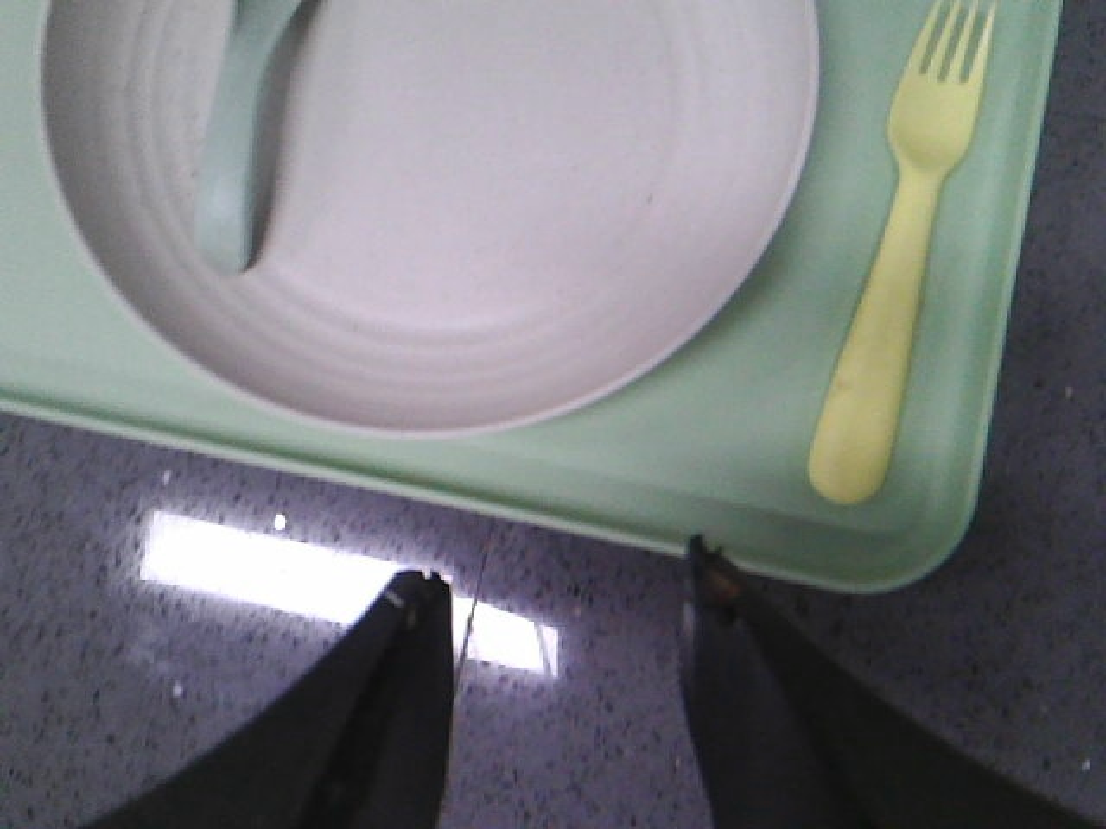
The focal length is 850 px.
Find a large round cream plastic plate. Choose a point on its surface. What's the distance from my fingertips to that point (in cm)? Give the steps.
Where the fingertips would meet: pixel (569, 627), depth ≈ 11.7 cm
Large round cream plastic plate: pixel (527, 189), depth ≈ 27.1 cm
Forward = object depth - fingertip depth = 27.1 - 11.7 = 15.4 cm
Right of the fingertips ≈ -0.9 cm
Down from the fingertips ≈ -9.7 cm
Total distance = sqrt(forward^2 + right^2 + down^2) = sqrt(15.4^2 + (-0.9)^2 + (-9.7)^2) = 18.2 cm
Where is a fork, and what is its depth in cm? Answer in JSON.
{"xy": [935, 107], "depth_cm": 26.4}
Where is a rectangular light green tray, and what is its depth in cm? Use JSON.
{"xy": [697, 449], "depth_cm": 26.2}
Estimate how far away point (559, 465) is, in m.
0.263
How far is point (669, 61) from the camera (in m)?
0.272
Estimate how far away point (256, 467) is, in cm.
27.1
